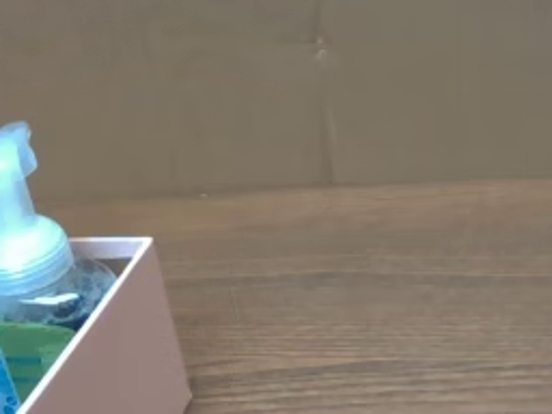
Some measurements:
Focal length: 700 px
Question: Is the spot at pixel column 292, row 244 out past 80 cm from the camera?
Answer: No.

Question: Is the spot at pixel column 550, row 376 out past 60 cm from the camera?
Answer: No.

Question: Is the spot at pixel column 501, row 384 out past 30 cm from the camera?
Answer: Yes.

Question: Is the spot at pixel column 214, row 37 out past 100 cm from the camera?
Answer: No.

Question: Is the spot at pixel column 449, row 65 out past 25 cm from the camera?
Answer: Yes.

Question: Is the spot at pixel column 24, row 145 out past 20 cm from the camera?
Answer: Yes.

Question: Estimate how far from the lens the spot at pixel column 154, row 95 is. In centimeters, please.
Answer: 64 cm.

Question: From the spot at pixel column 154, row 95, how far is the spot at pixel column 214, row 37? In centimeters, please.
Answer: 8 cm.

